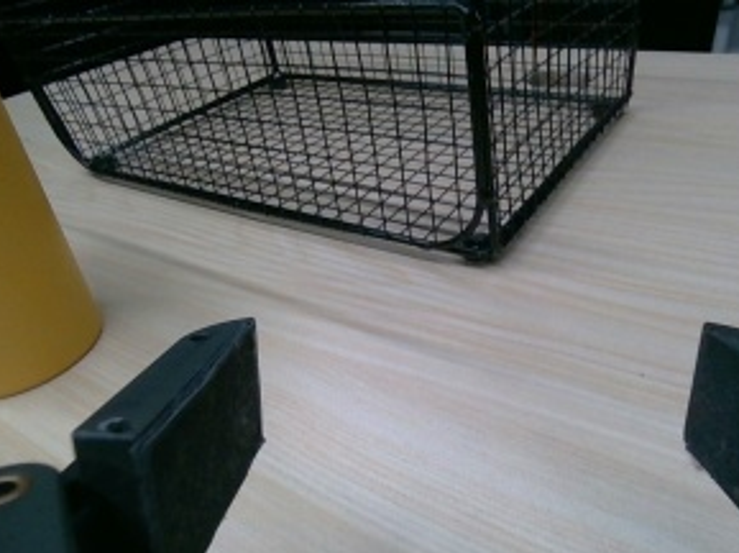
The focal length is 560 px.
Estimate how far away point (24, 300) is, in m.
0.199
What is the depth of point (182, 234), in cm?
30.4
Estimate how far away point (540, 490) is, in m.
0.158
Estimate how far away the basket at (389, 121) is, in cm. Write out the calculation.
Real span ≈ 35.8 cm
Edge pixels: (54, 130), (602, 130)
Span in the image = 602 - 54 = 548 px
Depth = focal length · real span / span in the image = 560 · 35.8 / 548 = 36.6 cm
